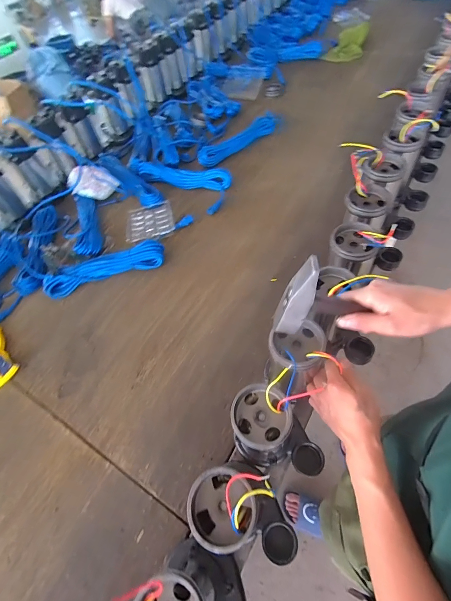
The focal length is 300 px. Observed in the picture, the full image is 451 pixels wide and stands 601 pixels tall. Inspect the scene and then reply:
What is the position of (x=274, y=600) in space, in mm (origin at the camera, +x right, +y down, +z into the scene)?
(172, 1045, 1027)

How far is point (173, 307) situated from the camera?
0.82 m

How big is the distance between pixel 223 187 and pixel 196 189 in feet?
0.34

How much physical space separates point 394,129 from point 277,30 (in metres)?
1.44

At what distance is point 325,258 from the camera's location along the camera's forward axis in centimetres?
79.9

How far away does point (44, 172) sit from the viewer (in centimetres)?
107.7

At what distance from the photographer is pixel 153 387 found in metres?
0.66

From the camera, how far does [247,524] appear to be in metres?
0.39

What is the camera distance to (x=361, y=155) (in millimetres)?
690

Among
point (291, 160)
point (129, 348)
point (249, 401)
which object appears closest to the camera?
point (249, 401)

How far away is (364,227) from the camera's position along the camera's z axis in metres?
0.60

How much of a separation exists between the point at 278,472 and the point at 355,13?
8.734 feet

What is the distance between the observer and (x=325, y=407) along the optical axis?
1.510 ft

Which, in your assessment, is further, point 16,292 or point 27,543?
point 16,292

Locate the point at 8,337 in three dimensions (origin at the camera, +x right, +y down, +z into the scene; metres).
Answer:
(-0.588, 0.102, 0.801)

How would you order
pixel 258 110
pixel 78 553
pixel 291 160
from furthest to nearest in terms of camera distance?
pixel 258 110, pixel 291 160, pixel 78 553

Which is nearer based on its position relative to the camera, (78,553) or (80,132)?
(78,553)

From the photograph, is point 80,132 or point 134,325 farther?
point 80,132

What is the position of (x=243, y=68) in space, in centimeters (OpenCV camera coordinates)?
(8.8, -111.8, 142.9)

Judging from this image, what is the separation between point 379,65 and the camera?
1.50 m

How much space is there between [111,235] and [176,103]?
77.9 cm

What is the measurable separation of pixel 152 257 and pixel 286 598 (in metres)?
1.25

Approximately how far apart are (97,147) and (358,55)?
4.506 feet
